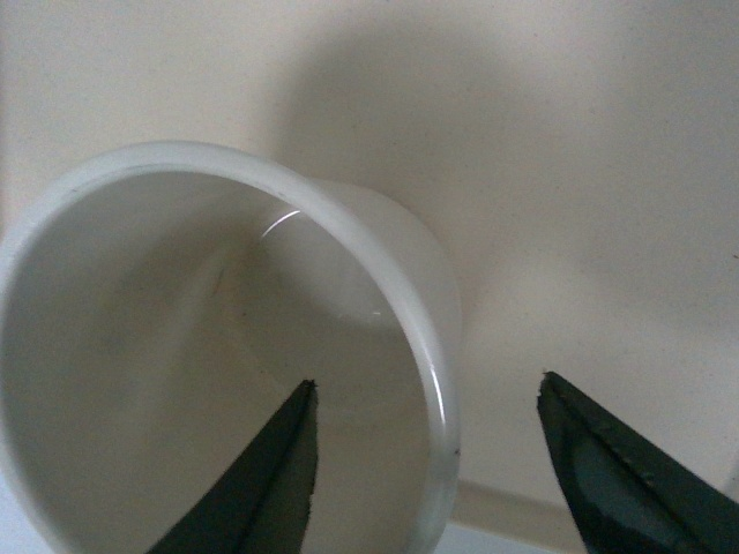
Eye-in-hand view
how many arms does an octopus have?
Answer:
an octopus has eight arms.
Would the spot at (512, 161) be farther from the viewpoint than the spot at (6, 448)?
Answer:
yep
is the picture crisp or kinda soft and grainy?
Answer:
kinda soft and grainy
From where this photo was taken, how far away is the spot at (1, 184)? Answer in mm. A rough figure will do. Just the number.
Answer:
183
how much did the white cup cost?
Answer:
can't tell from the photo
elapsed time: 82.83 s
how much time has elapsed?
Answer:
82.83 s
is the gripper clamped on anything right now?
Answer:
doesn't look like it, the fingers are apart
